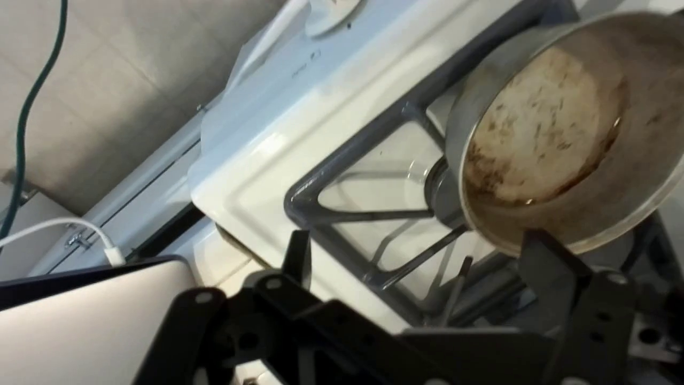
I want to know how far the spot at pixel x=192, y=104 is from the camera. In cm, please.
Approximately 123.9 centimetres

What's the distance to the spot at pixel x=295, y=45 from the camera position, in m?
Approximately 0.361 metres

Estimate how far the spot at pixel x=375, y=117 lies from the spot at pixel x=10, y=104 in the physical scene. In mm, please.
Approximately 1353 millimetres

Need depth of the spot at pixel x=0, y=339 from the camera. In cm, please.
Approximately 27.2 centimetres

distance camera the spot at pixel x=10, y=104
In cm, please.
Approximately 116.6 centimetres

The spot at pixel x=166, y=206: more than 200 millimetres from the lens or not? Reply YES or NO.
YES

